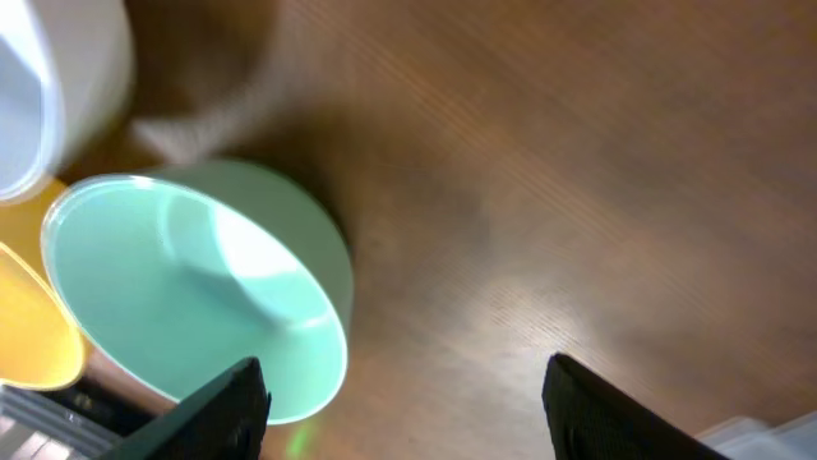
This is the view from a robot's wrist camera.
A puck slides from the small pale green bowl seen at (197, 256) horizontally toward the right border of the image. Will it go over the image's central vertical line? Yes.
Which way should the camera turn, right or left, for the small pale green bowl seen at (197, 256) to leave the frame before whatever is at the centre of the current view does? Right.
